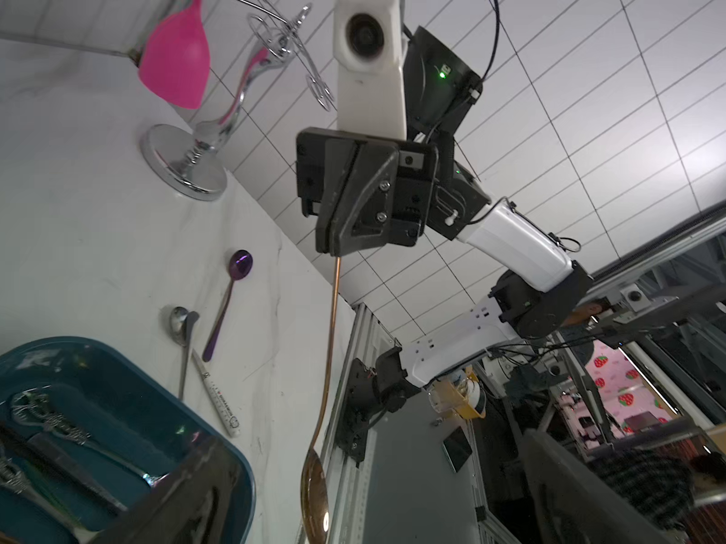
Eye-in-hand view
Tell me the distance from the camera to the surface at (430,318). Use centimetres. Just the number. 84.1
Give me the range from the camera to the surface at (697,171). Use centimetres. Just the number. 60.2
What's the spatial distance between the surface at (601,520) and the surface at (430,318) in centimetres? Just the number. 79.6
